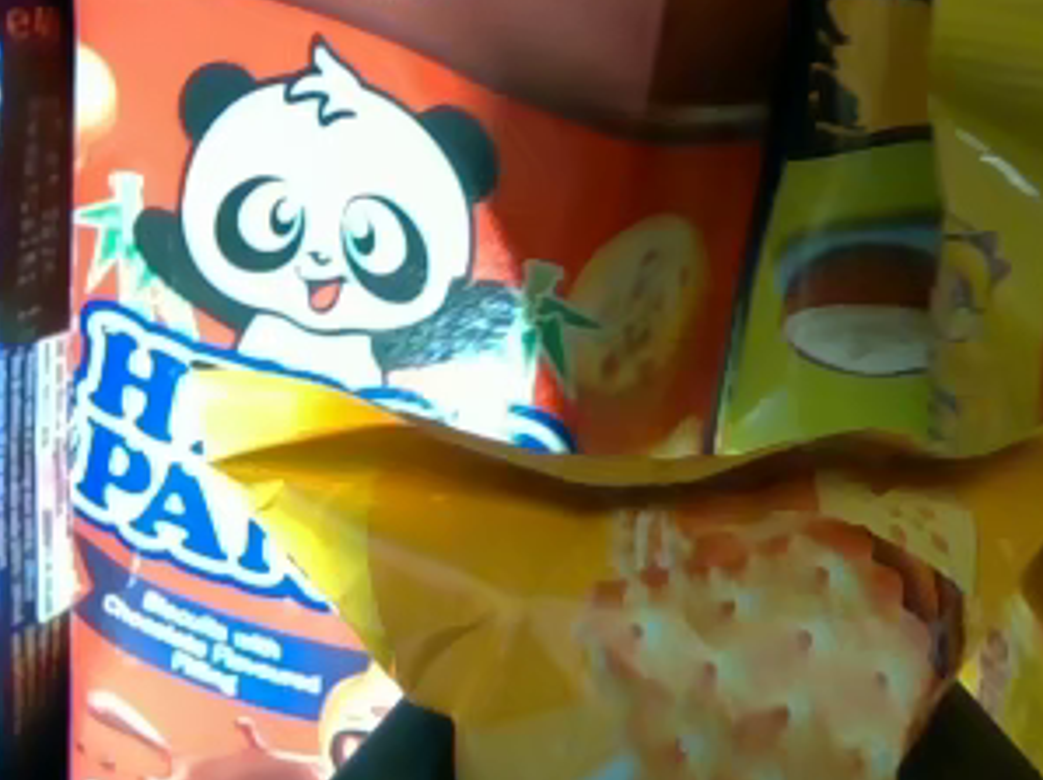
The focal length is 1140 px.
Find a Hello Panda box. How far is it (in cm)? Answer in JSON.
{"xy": [432, 19], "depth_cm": 10.3}
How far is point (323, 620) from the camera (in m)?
0.123
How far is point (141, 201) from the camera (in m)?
0.113
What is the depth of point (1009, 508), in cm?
7.8
